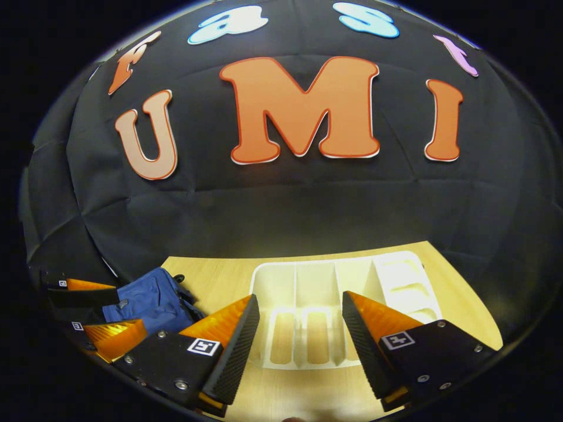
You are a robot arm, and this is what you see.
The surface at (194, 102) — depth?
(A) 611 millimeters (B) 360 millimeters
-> (B) 360 millimeters
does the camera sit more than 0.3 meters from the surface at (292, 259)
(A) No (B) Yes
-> (B) Yes
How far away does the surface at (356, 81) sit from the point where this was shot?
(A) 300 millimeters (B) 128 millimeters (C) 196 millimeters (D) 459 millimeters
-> (A) 300 millimeters
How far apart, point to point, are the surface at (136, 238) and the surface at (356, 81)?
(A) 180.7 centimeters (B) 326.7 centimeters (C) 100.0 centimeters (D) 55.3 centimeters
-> (C) 100.0 centimeters
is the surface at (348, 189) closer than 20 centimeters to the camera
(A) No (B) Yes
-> (A) No
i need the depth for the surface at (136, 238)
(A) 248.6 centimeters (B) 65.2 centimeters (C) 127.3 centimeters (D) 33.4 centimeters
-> (B) 65.2 centimeters
